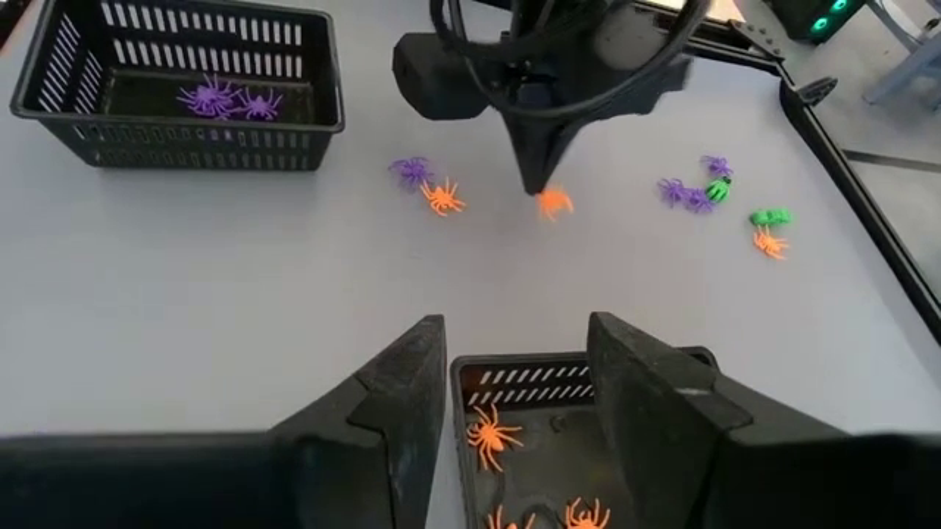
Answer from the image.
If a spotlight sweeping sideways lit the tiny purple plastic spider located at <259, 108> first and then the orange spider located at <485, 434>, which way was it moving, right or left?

Right.

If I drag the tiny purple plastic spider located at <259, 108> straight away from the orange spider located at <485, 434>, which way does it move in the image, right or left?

Left.

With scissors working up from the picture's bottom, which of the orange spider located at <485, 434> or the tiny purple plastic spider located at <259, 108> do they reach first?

The orange spider.

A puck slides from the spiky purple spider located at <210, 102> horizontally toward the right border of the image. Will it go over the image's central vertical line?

Yes.

